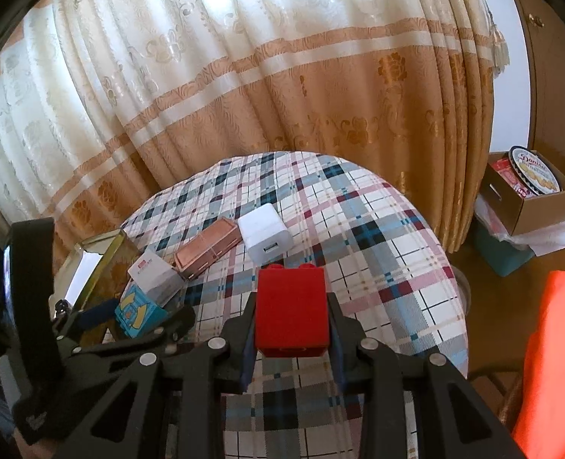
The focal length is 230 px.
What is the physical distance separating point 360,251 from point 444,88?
0.473m

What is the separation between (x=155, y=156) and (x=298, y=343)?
511 mm

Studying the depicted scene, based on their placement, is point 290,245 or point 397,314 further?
point 290,245

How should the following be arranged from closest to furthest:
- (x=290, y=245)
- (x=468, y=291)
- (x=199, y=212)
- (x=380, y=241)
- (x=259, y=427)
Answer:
(x=259, y=427)
(x=380, y=241)
(x=290, y=245)
(x=199, y=212)
(x=468, y=291)

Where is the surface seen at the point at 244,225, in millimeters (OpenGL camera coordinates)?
(-35, 4, -214)

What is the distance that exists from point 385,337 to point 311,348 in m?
0.051

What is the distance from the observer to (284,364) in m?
0.122

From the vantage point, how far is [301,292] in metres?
0.100

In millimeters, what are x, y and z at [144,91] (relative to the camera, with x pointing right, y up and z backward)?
(-282, 283, -349)

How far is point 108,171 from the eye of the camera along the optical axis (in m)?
0.492

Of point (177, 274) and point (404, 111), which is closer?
point (177, 274)

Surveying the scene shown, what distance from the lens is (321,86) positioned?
435mm

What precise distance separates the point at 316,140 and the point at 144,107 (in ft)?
1.224

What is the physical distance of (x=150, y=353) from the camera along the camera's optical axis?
0.065m

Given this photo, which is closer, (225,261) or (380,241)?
(380,241)

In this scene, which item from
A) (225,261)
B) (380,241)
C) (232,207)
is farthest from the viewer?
(232,207)

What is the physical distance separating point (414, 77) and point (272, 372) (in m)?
0.583

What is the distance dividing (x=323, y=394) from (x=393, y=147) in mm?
603

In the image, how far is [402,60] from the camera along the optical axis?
37.5 cm

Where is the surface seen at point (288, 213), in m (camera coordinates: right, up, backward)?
(0.006, 0.016, -0.235)

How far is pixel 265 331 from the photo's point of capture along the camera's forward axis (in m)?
0.091

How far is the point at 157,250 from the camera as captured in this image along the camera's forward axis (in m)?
0.289

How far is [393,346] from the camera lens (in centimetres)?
10.2
